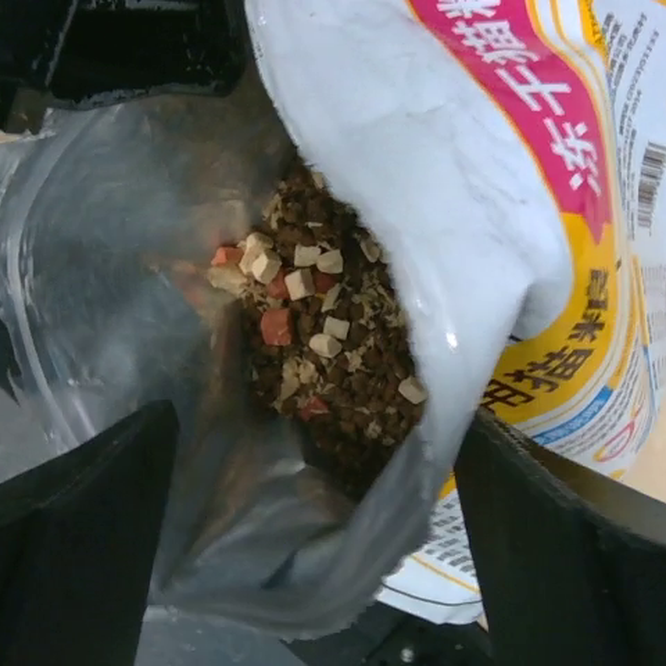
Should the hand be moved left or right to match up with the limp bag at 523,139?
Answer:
Hmm, right.
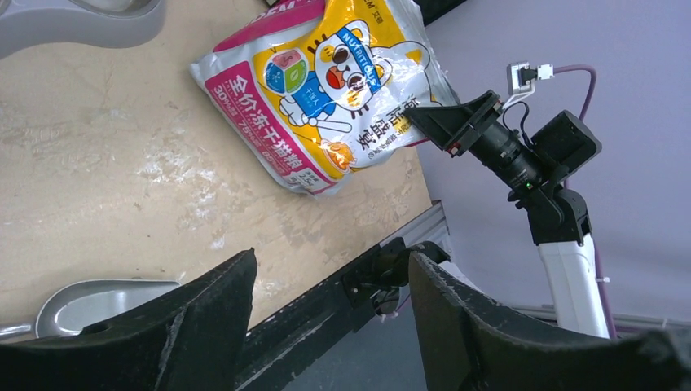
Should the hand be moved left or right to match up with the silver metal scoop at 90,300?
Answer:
Hmm, left.
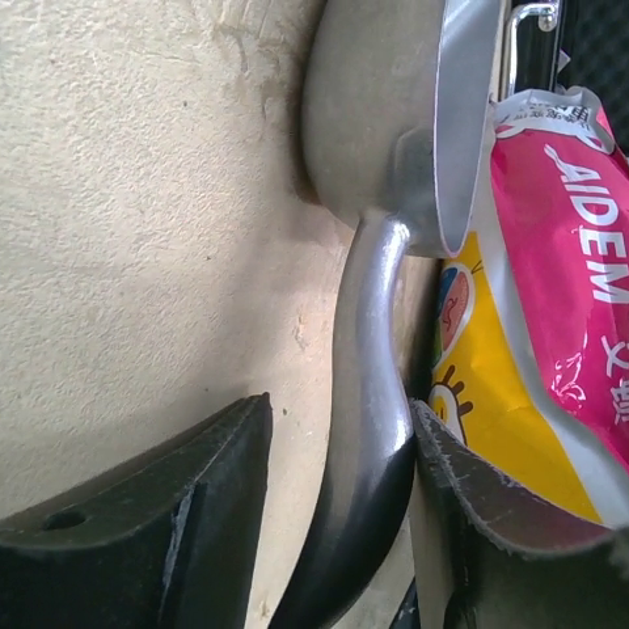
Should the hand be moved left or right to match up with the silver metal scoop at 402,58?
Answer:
Hmm, right.
